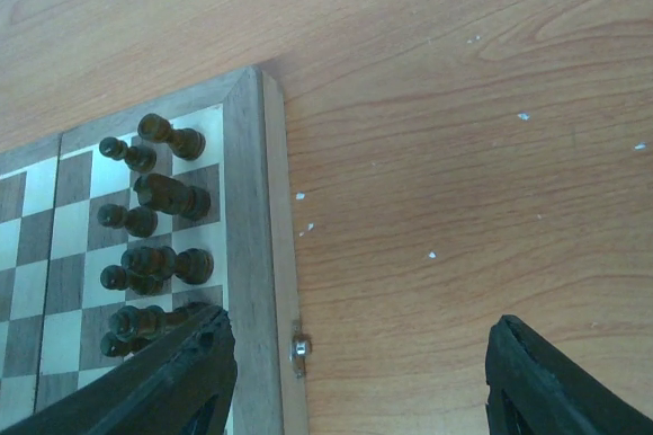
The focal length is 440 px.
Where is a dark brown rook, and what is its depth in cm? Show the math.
Position in the image: (185, 142)
Edges: (138, 124), (203, 150)
Span in pixels = sqrt((203 - 138)^2 + (150 - 124)^2) = 70 px
Physical span ≈ 3.4 cm
Distance from the camera = focal length * physical span / span in pixels = 440 * 3.4 / 70 = 21.4 cm
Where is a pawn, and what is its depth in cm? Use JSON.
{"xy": [140, 157], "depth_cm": 23.4}
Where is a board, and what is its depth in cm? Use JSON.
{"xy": [57, 311], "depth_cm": 23.8}
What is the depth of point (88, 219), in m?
0.25
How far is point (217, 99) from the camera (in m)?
0.24
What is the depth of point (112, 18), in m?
0.33
